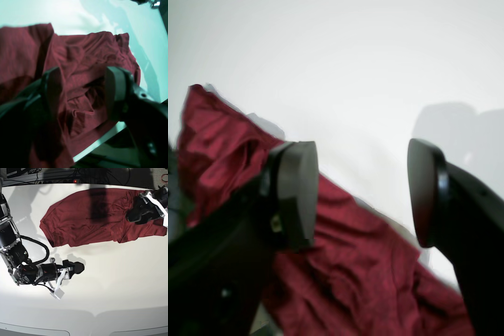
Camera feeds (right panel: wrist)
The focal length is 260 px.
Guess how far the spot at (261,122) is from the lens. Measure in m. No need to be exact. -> 0.34 m.
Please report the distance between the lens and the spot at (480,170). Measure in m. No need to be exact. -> 0.19 m.
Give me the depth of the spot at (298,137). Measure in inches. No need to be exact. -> 12 in.
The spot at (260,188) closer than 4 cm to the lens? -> No.
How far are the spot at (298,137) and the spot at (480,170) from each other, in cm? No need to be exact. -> 19 cm.
